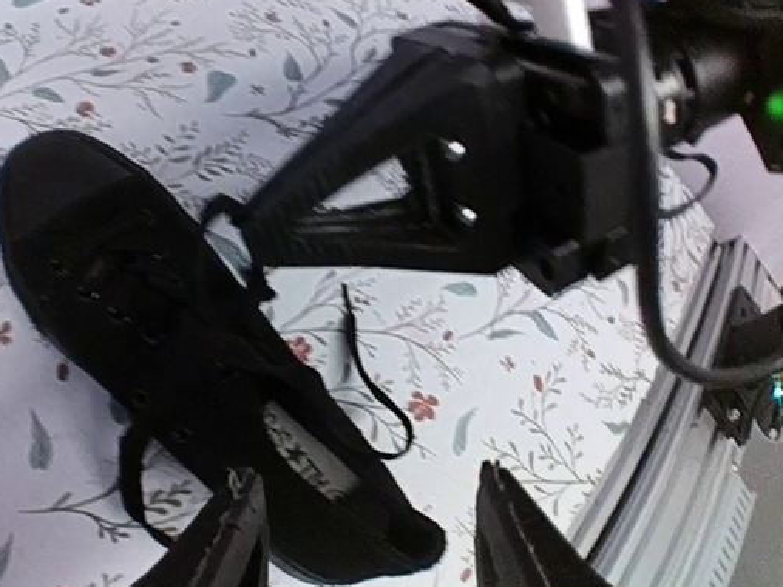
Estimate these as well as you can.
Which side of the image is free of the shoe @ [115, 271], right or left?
right
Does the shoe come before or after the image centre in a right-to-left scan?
after
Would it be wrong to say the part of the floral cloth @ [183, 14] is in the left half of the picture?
no
